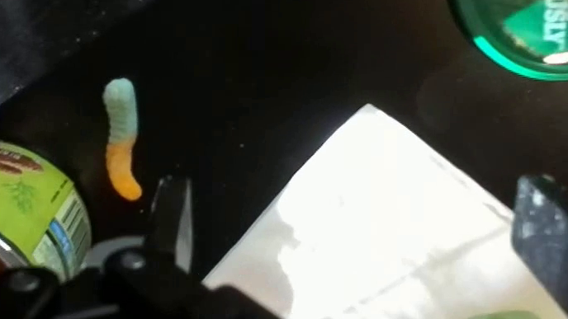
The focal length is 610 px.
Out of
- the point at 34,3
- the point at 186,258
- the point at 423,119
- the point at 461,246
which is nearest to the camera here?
the point at 186,258

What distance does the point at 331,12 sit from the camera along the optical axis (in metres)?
0.231

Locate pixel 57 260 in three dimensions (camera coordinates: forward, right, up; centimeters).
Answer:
(21.9, -8.3, -3.7)

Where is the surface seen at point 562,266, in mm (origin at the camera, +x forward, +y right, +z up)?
(143, 63, -24)

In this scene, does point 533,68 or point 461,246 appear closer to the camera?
point 533,68

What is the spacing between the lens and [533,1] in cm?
22.8

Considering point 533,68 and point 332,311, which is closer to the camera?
point 533,68

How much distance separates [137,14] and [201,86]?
0.037 metres

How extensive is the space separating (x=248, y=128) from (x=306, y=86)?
0.097 feet

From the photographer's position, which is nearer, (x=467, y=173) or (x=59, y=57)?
(x=59, y=57)

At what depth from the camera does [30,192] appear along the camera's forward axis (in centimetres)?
22.1

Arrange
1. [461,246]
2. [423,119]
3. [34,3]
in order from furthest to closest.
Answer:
[461,246], [423,119], [34,3]

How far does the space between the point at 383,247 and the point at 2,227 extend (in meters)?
0.156

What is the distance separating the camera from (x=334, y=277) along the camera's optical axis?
0.277 metres

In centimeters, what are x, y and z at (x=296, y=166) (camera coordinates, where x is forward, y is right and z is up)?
(25.5, 0.5, -0.3)

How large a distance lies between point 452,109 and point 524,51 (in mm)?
34

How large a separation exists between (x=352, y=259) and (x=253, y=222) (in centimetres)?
4.7

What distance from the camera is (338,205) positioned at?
263mm

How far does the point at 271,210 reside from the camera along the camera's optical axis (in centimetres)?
26.3

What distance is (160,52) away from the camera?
0.234m

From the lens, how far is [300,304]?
0.924ft

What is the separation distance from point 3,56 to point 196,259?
0.119 metres

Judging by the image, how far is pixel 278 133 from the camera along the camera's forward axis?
0.249 metres
